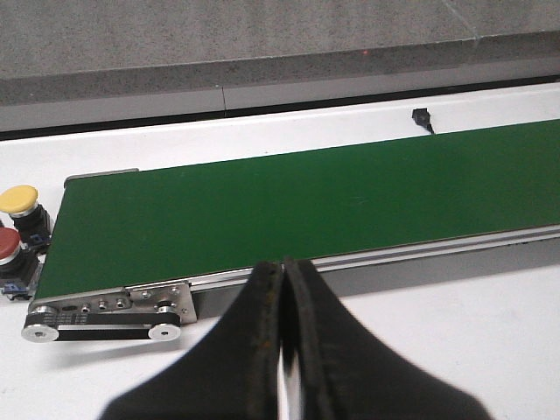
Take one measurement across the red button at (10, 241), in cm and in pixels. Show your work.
Real size ≈ 2.9 cm
Edge pixels: (10, 228), (10, 258)
Apparent size = 258 - 228 = 30 px
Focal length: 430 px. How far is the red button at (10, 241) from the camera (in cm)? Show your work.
Distance = focal length · real size / apparent size = 430 · 2.9 / 30 = 41.6 cm
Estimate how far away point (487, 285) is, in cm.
44.0
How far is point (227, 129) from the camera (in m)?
0.64
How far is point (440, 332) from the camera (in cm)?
40.6
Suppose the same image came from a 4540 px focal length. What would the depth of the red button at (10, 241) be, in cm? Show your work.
Distance = focal length · real size / apparent size = 4540 · 2.9 / 30 = 438.9 cm
